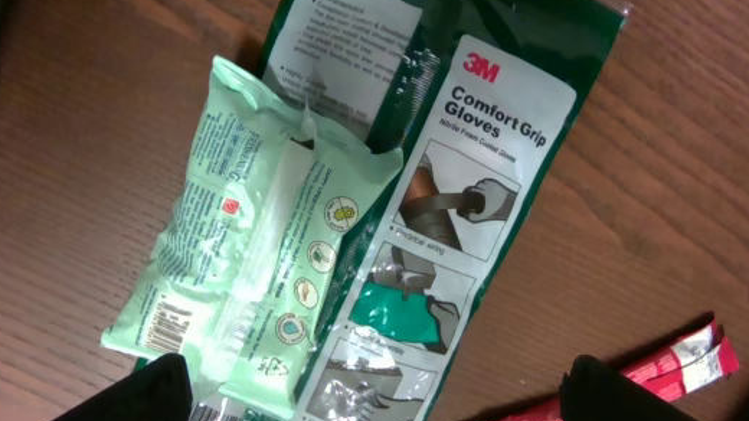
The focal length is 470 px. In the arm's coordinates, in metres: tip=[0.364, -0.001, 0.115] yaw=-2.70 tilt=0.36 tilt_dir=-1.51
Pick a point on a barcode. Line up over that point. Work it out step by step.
Barcode: pixel (170, 323)
Where the gripper would land: (337, 263)
Offset right in the image ≈ -0.066 m
Offset up in the image ≈ -0.020 m
Image right, in the arm's axes = (cos(yaw), sin(yaw)) = (cos(-2.70), sin(-2.70)) = (-0.904, -0.427)
Image up, in the arm's axes = (-sin(yaw), cos(yaw)) = (0.427, -0.904)
Move = offset right × image right + offset up × image up = -0.066 × (-0.904, -0.427) + (-0.020) × (0.427, -0.904) = (0.051, 0.046) m
New position = tip + move = (0.364, -0.001) + (0.051, 0.046) = (0.415, 0.045) m
Distance to move = √(0.051² + 0.046²) = 0.069 m
Lined up already (within 0.02 m)? 0.069 ≥ 0.02, so no
